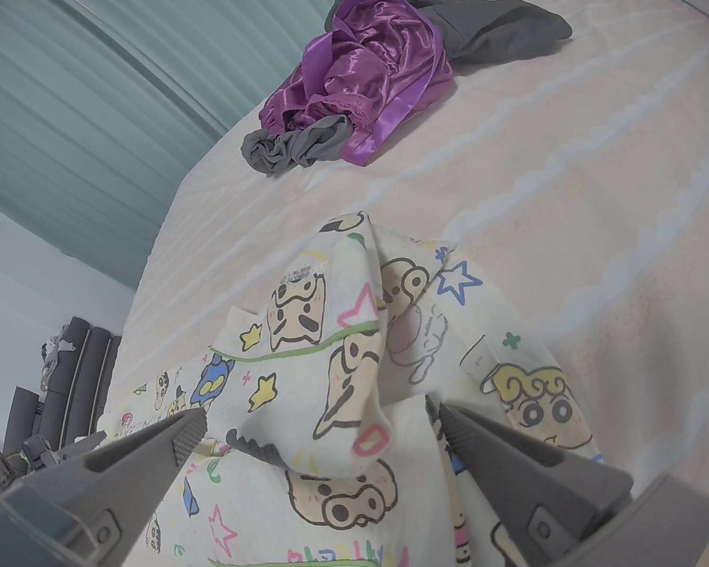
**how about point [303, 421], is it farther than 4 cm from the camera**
yep

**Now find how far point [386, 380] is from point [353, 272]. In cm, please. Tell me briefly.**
Straight-line distance, point [353, 272] to point [386, 380]: 6.2 cm.

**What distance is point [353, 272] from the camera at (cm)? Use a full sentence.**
Along the camera's viewing axis, point [353, 272] is 10.3 cm out.

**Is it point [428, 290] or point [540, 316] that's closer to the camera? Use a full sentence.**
Weighing point [428, 290] against point [540, 316] for camera distance, the nearer is point [540, 316].

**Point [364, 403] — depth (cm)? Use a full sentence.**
Point [364, 403] lies at roughly 7.9 cm from the camera.

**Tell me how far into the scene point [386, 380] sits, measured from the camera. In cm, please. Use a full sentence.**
Relative to the camera, point [386, 380] sits at a depth of 12.4 cm.

